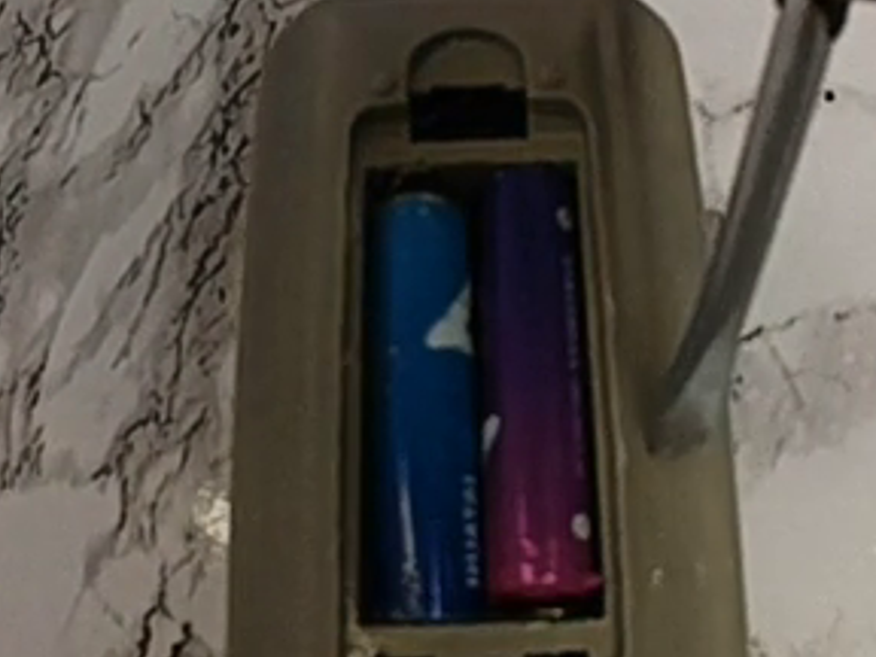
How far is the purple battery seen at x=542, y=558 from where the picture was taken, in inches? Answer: Around 3.4 inches
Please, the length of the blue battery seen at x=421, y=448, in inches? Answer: Around 1.6 inches
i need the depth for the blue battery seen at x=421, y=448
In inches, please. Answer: Around 3.6 inches
